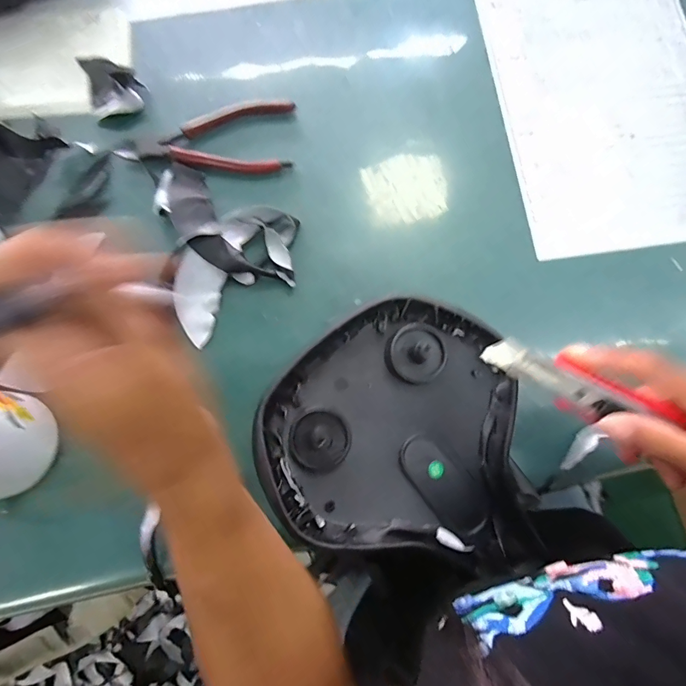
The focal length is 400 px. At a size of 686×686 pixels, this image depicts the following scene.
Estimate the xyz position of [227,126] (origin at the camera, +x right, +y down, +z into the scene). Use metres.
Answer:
(-0.107, -0.200, 0.371)

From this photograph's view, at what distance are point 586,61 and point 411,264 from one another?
280mm

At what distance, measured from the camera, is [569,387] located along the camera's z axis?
257 mm

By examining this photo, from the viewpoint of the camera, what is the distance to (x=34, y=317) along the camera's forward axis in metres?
0.140

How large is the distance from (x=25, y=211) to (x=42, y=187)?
0.085 feet

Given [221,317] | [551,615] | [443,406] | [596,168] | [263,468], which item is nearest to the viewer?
[551,615]

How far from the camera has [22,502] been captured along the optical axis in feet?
1.017

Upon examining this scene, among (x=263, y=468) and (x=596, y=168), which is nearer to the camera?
(x=263, y=468)

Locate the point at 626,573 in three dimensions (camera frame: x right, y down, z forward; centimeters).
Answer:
(13.6, 11.1, 19.4)

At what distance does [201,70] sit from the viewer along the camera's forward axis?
386mm

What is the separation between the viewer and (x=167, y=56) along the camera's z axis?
38.6cm

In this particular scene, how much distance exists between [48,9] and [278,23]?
22.8 centimetres

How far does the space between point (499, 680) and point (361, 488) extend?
12.7cm

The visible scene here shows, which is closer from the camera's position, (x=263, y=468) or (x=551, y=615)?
(x=551, y=615)

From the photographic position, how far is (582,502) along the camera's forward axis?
407 mm

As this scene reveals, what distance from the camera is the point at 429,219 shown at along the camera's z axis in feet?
1.204

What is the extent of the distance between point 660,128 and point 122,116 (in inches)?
19.94

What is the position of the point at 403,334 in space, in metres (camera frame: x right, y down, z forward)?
(0.043, -0.006, 0.284)

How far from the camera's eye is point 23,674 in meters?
0.594

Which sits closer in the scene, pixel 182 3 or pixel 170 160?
pixel 170 160

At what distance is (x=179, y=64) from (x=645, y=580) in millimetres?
519

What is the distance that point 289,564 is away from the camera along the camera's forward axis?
0.223m

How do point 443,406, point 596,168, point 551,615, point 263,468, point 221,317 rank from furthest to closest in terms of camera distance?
point 596,168 > point 221,317 > point 443,406 > point 263,468 > point 551,615
